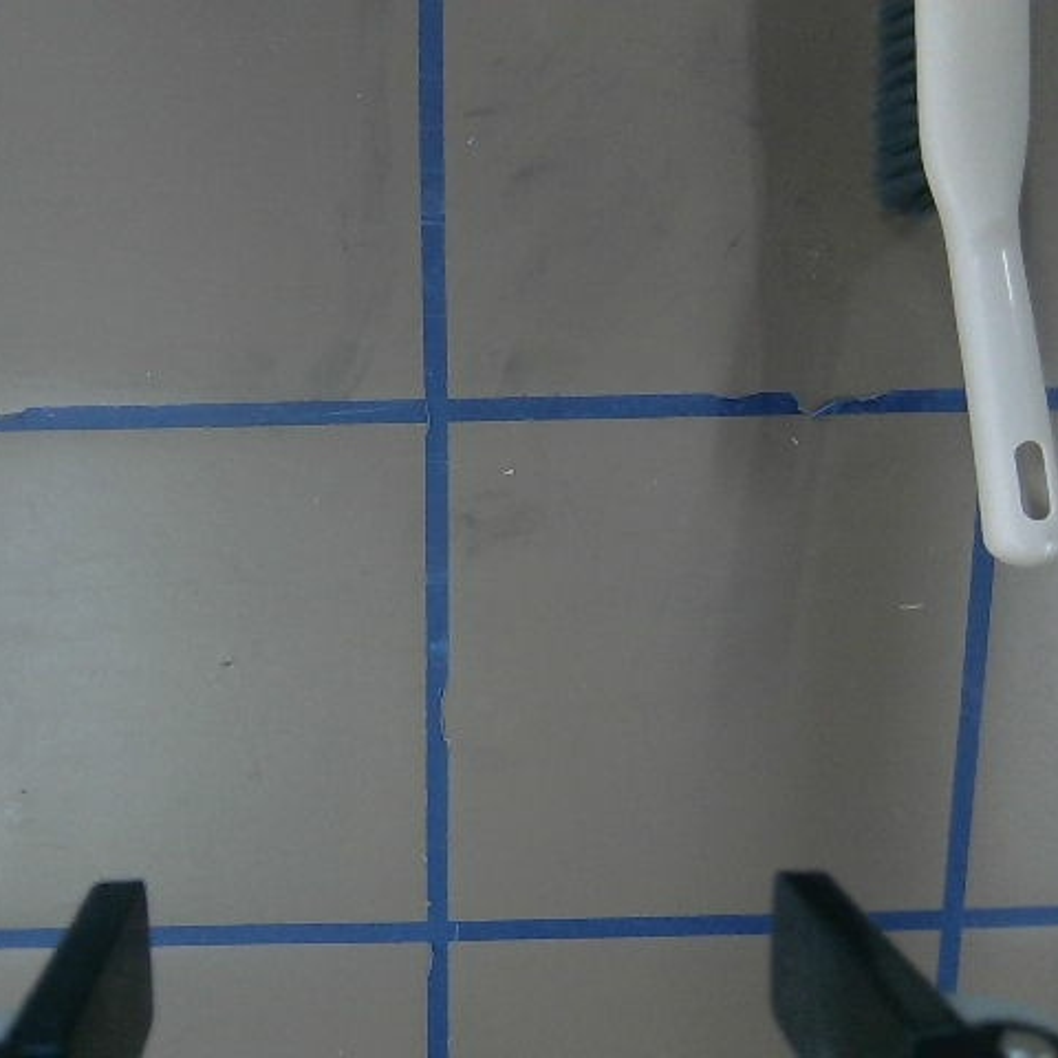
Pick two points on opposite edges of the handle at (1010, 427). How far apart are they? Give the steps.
Real size ≈ 12.4 cm
Edge pixels: (986, 226), (1028, 565)
Size in the image = √((1028 − 986)² + (565 − 226)²) = 342 px
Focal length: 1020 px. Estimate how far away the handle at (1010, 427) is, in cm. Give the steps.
Depth = focal length × real size / size in the image = 1020 × 12.4 / 342 = 37.0 cm
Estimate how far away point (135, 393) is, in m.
0.433
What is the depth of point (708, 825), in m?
0.466
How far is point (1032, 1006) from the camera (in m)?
0.481
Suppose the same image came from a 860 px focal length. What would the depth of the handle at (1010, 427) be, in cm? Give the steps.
Depth = focal length × real size / size in the image = 860 × 12.4 / 342 = 31.2 cm
